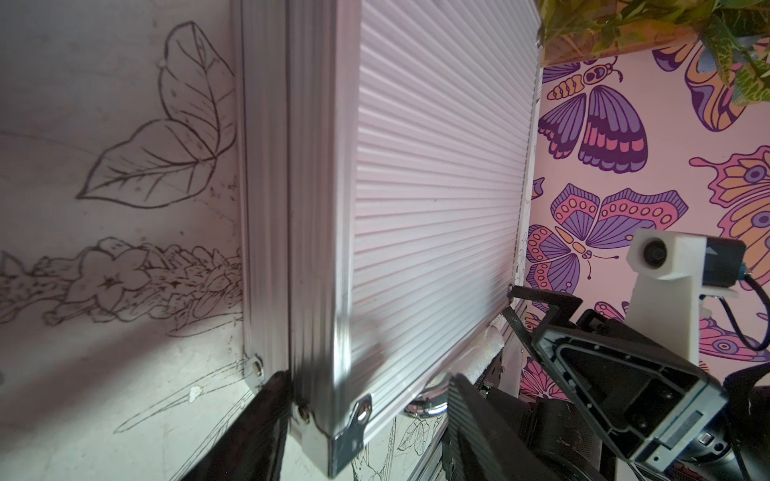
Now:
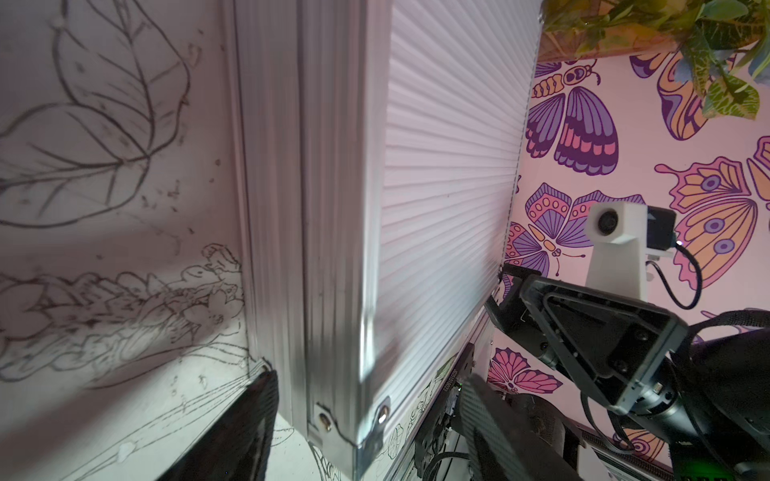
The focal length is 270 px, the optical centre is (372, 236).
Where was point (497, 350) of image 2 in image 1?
[528, 359]
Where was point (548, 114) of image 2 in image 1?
[569, 115]
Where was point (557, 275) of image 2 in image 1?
[588, 282]
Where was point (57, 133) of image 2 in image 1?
[159, 140]
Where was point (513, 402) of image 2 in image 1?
[543, 409]
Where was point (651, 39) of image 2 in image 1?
[673, 31]
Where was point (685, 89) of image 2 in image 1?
[716, 79]
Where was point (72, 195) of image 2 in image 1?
[166, 185]
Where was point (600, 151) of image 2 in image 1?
[627, 148]
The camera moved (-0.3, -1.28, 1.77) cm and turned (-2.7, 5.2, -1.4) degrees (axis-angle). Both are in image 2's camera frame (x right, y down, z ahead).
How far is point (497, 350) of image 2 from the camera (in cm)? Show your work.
Same point in image 1: (528, 359)
Lens distortion: small
Without the rotation = (528, 359) rotated by (2.7, -5.2, 1.4) degrees = (492, 342)
Shift in y = 342 − 350 = -8 px, too small to triangulate
Estimated depth ≈ 65.7 cm
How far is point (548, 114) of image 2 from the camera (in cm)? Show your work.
Same point in image 1: (569, 115)
Lens distortion: small, but non-square pixels can throw off triangulation
Estimated depth ≈ 48.3 cm
